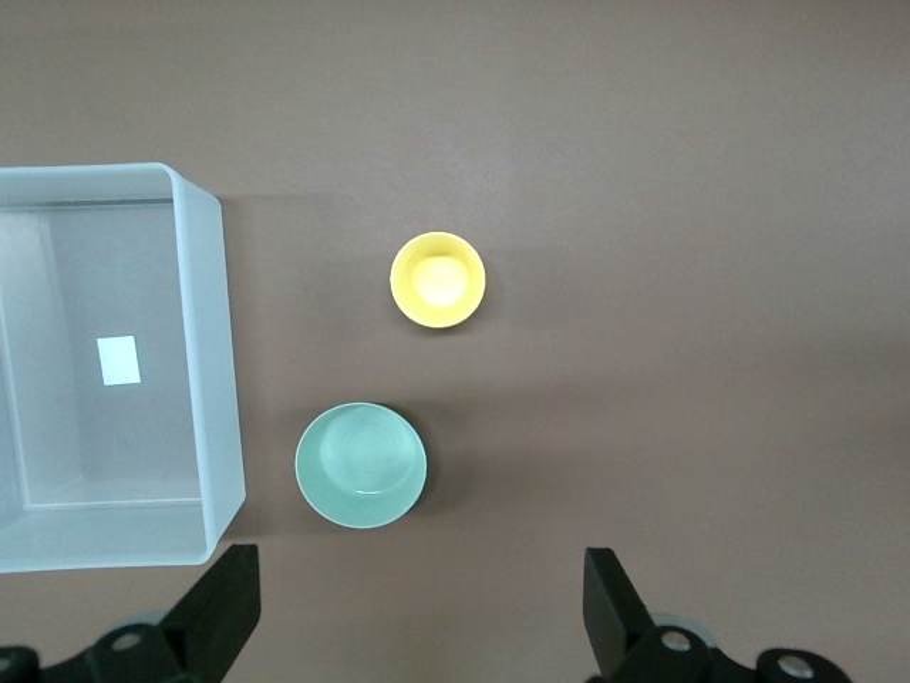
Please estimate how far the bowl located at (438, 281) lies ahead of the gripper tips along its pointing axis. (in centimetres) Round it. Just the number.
36
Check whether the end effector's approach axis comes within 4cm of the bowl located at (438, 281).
no
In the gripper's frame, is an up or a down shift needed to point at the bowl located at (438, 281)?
up
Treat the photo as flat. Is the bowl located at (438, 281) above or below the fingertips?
above
